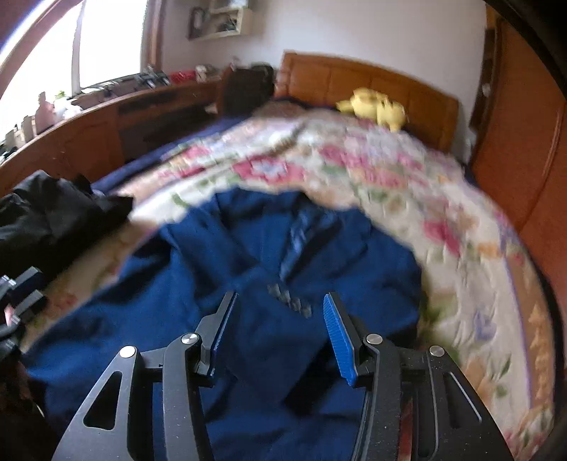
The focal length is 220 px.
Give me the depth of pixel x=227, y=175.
0.58 m
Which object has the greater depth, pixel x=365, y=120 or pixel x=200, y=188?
Pixel x=365, y=120
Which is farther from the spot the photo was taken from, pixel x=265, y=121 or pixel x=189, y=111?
Pixel x=189, y=111
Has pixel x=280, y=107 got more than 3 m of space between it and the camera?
No
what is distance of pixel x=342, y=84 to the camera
1.31 m
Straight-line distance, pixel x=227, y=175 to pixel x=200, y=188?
0.09 m
